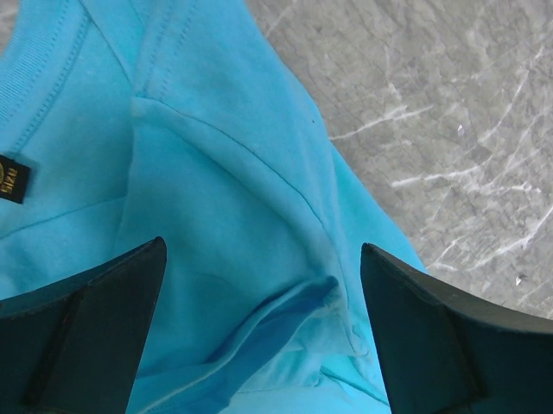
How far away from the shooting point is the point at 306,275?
183 mm

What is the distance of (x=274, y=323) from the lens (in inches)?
7.16

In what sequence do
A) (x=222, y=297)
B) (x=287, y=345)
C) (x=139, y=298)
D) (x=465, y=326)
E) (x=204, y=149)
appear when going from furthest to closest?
(x=287, y=345) → (x=222, y=297) → (x=204, y=149) → (x=139, y=298) → (x=465, y=326)

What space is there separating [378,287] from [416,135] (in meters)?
0.136

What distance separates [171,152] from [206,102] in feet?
0.088

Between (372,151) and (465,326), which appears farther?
(372,151)

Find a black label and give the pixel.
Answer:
[12,178]

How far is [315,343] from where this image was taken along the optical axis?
0.199 metres

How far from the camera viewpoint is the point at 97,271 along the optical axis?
0.105 meters

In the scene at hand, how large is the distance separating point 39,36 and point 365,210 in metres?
0.184

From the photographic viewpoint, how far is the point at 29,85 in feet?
0.433

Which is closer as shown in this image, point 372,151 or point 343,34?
point 343,34

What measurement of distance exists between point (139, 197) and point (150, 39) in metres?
0.065

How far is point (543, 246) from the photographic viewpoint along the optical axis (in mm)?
317

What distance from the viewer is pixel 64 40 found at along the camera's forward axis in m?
0.132

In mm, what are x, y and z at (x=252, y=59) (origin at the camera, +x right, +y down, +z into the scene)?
(-10, -66, 147)

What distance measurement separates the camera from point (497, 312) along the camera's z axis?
7.5 centimetres

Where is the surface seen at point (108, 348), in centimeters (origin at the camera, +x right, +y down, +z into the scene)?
(-5.0, 4.2, 10.0)
